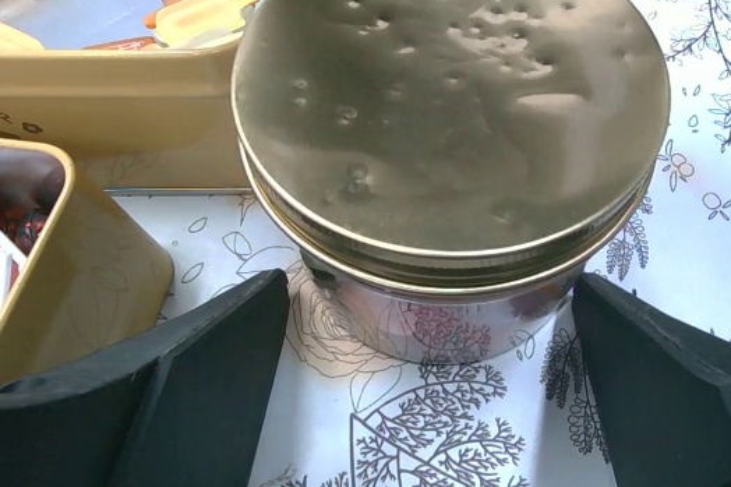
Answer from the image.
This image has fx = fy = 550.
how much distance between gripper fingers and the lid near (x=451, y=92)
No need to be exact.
7 cm

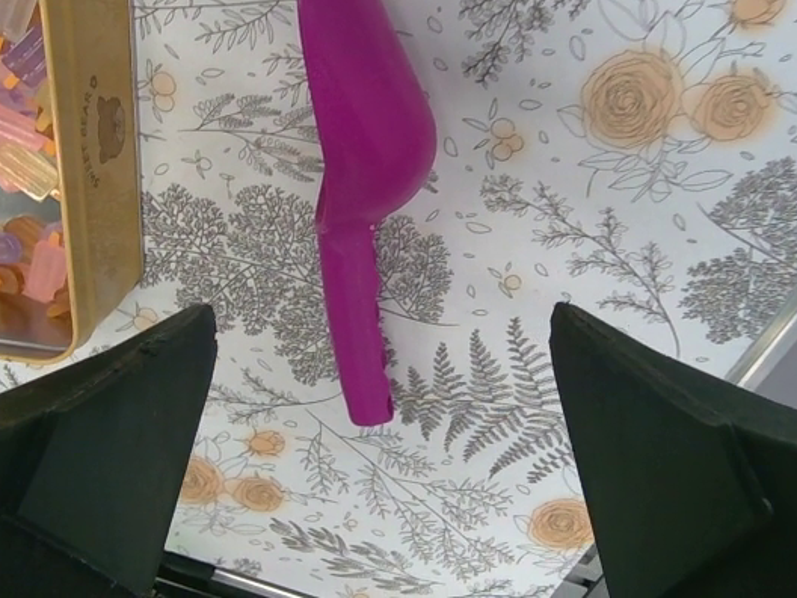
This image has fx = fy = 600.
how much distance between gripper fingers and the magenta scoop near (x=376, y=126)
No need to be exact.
7 cm

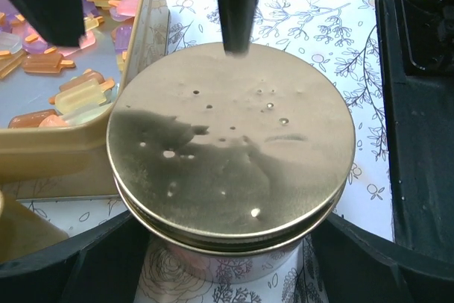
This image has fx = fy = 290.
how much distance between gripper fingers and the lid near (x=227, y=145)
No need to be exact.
6 cm

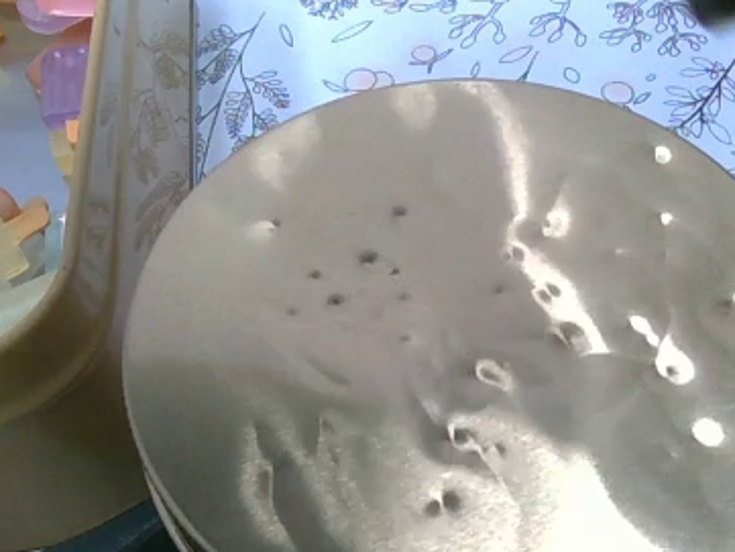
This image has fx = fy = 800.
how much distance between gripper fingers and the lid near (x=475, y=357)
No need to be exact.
6 cm

